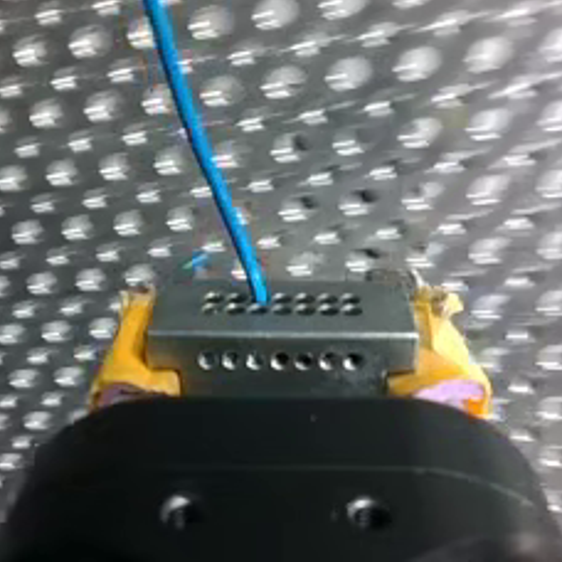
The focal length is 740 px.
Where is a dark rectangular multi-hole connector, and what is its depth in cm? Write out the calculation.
Location: (319, 343)
Edge pixels: (149, 338), (417, 338)
Span in pixels = 417 − 149 = 268 px
Real span ≈ 4.3 cm
Depth = focal length × real span ÷ span in pixels = 740 × 4.3 ÷ 268 = 11.9 cm
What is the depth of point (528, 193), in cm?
22.6
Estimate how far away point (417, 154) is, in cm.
22.7
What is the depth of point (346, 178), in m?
0.235
